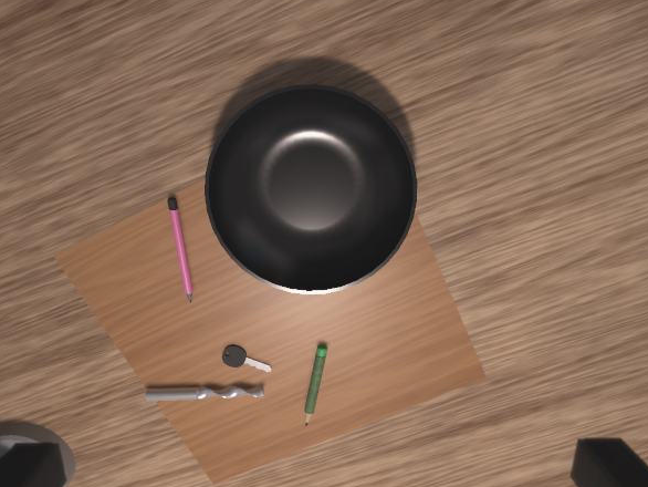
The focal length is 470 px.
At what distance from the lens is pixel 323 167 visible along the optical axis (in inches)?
14.78

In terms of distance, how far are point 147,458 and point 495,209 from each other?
40.8cm

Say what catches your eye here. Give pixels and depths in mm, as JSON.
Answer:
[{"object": "bowl", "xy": [311, 189], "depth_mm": 381}, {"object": "pen", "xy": [180, 247], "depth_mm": 392}, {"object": "key", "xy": [241, 358], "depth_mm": 429}]

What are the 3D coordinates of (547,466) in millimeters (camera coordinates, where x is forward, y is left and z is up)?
(472, -224, -223)

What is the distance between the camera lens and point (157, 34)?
1.147 feet

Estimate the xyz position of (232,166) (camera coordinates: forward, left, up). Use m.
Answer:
(0.363, 0.070, 0.059)

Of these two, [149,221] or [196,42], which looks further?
[149,221]

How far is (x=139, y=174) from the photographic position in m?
0.381

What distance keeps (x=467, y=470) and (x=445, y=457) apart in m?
0.029

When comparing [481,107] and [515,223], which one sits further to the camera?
[515,223]

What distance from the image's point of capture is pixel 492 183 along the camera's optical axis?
385 millimetres

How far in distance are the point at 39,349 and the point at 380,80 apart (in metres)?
0.383

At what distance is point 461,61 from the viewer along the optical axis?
1.169 feet

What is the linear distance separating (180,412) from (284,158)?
0.264 metres

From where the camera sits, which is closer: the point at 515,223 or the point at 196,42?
the point at 196,42

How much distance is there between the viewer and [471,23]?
349mm

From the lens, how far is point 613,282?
41.2cm

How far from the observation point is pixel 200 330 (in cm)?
42.4
